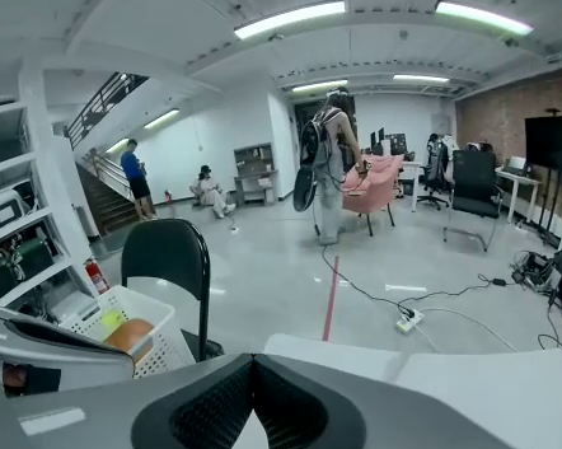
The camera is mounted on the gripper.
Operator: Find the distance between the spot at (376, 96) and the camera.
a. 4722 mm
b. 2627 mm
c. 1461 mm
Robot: a.
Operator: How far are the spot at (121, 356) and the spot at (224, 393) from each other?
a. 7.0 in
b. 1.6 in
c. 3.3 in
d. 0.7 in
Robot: c.
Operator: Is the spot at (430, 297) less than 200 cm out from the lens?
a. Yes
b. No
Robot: a.
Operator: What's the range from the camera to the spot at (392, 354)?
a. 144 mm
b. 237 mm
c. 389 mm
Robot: c.
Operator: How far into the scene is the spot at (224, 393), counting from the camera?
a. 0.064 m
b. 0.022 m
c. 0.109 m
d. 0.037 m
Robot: a.
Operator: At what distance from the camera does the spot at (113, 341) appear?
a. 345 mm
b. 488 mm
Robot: a.
